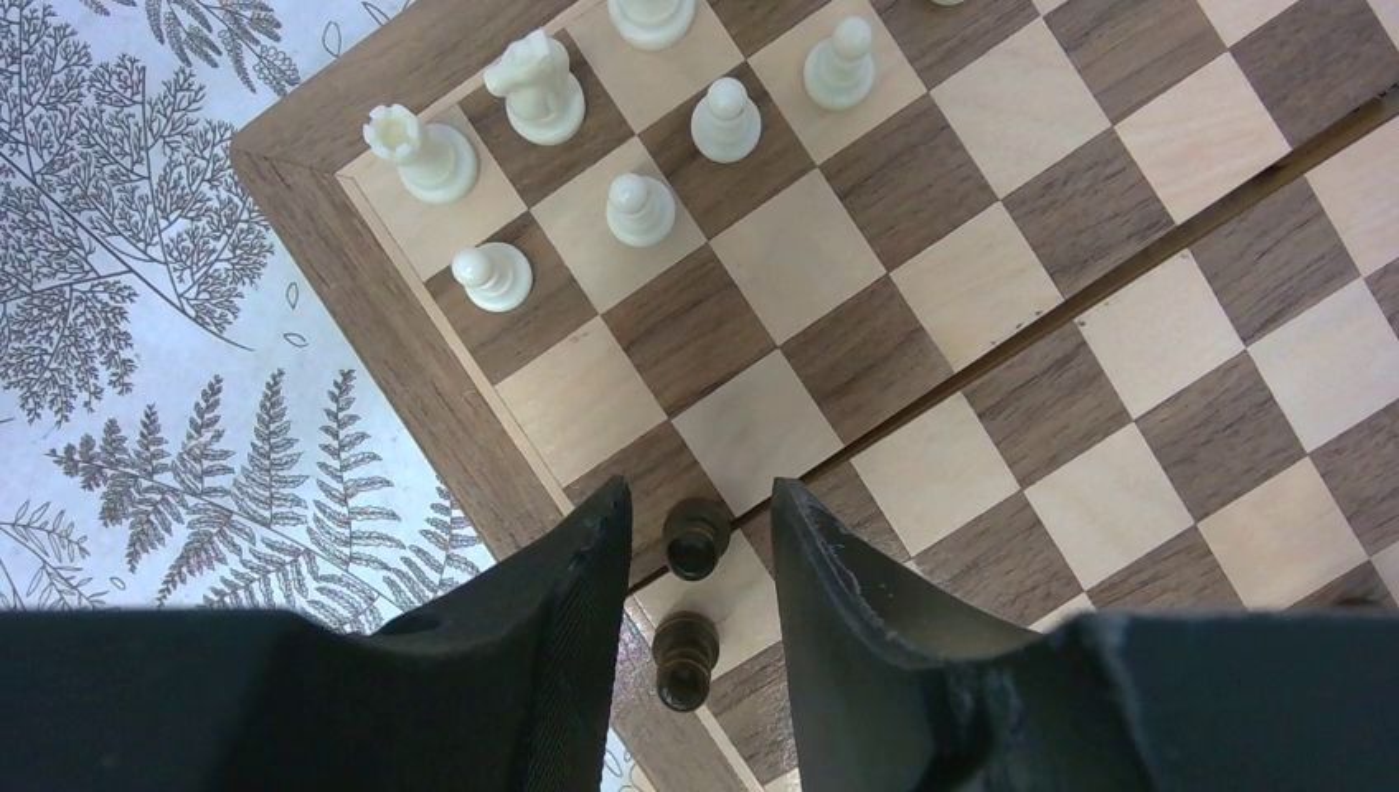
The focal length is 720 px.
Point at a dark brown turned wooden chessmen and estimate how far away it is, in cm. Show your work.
Position in the image: (687, 636)
Opposite edges: (655, 662), (715, 662)
Apparent size = 715 − 655 = 60 px
Real size ≈ 1.3 cm
Distance = focal length × real size ÷ apparent size = 720 × 1.3 ÷ 60 = 15.6 cm
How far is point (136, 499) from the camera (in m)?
0.200
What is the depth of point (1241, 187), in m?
0.165
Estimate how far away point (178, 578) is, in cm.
20.1
